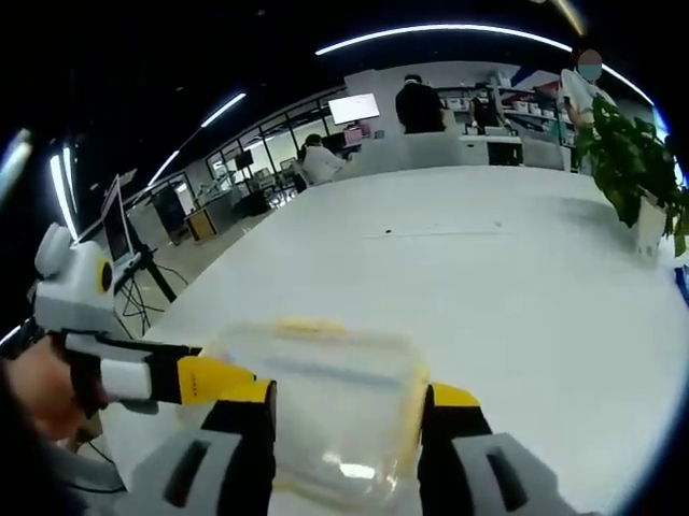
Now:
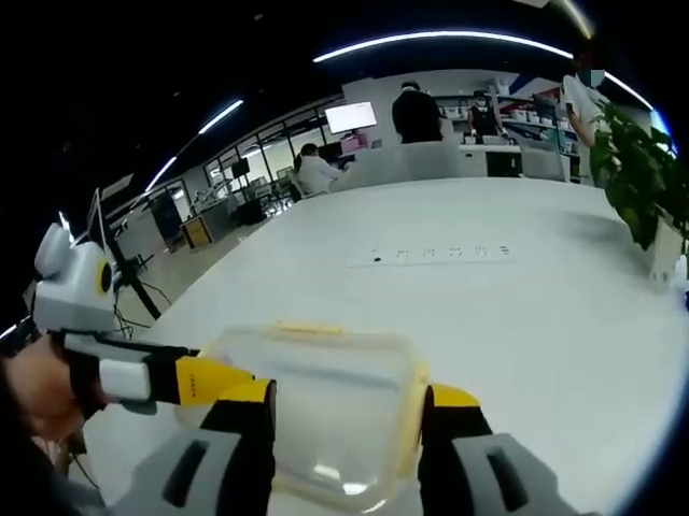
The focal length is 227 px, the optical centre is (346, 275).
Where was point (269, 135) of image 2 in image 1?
[272, 127]
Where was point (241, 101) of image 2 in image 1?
[243, 94]
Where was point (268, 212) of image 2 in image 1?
[272, 203]
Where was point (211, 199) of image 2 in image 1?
[215, 191]
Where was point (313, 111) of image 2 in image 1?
[315, 102]
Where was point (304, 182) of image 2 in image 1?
[309, 171]
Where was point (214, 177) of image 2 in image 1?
[217, 170]
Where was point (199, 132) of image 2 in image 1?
[201, 126]
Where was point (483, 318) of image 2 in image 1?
[479, 277]
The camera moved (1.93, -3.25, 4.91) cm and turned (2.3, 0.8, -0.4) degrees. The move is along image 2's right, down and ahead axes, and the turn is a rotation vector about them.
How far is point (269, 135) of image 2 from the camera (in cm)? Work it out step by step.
In image 1: (272, 127)
Lens distortion: too large to triangulate
Estimated depth ≈ 481.6 cm
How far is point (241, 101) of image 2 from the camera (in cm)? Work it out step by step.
In image 1: (243, 94)
Lens distortion: too large to triangulate
Estimated depth ≈ 294.4 cm
